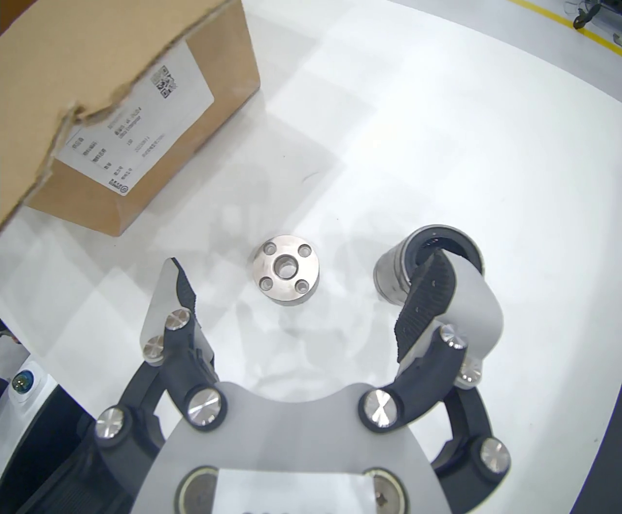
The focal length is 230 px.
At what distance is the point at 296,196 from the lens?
236mm

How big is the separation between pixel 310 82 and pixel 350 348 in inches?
11.54

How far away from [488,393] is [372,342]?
0.105m

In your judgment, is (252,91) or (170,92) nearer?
(170,92)

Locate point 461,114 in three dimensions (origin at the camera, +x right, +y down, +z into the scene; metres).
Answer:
(0.182, -0.150, 0.240)

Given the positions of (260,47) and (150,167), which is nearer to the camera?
(150,167)

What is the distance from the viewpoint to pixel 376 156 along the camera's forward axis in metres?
0.238

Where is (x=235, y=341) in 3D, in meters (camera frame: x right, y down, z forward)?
(-0.055, 0.082, 0.208)

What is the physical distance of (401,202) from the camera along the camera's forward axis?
22.4 centimetres

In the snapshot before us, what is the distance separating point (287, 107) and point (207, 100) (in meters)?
0.089

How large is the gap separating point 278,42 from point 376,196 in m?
0.245

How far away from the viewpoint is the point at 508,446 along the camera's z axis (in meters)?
0.168

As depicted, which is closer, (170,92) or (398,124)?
(170,92)

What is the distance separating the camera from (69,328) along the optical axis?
0.736 feet

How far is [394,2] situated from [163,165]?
0.375m

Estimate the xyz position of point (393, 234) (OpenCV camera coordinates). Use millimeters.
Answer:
(91, -15, 218)

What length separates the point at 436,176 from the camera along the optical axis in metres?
0.227

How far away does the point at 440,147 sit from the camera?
234 millimetres

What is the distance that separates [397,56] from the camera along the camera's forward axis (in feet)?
0.870

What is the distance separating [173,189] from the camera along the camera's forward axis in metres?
0.248

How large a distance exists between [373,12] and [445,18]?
3.79 inches
